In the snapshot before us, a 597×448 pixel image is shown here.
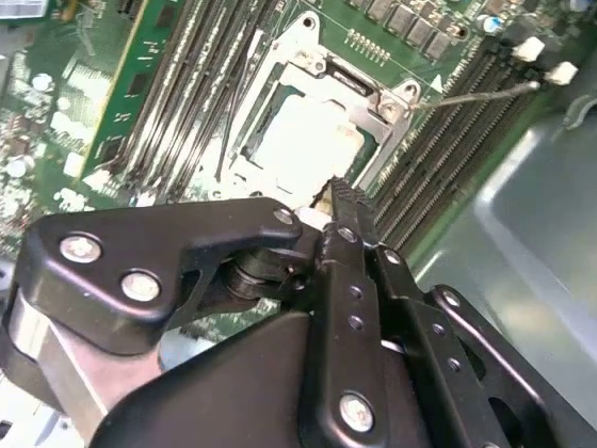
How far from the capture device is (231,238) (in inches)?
3.75

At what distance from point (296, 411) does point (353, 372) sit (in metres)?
0.011

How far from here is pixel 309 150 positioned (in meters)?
0.206

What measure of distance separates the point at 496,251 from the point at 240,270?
139 mm

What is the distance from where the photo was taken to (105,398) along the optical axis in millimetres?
61

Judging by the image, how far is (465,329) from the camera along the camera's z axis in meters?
0.107

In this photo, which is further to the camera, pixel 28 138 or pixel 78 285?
pixel 28 138

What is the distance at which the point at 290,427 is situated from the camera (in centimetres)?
6.2

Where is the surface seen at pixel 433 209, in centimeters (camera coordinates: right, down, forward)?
(7.4, -0.8, 22.8)

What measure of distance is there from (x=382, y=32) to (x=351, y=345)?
0.521 feet

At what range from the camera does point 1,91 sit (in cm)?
19.8

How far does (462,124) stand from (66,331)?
0.195 m

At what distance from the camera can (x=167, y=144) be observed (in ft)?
0.686

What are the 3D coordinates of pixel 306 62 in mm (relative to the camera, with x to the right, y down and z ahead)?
(4, -72, 191)

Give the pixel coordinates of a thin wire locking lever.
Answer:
[481,92]

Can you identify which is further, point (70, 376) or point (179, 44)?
point (179, 44)

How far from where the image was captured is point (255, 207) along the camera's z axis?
11.2cm

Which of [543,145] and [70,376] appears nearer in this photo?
[70,376]
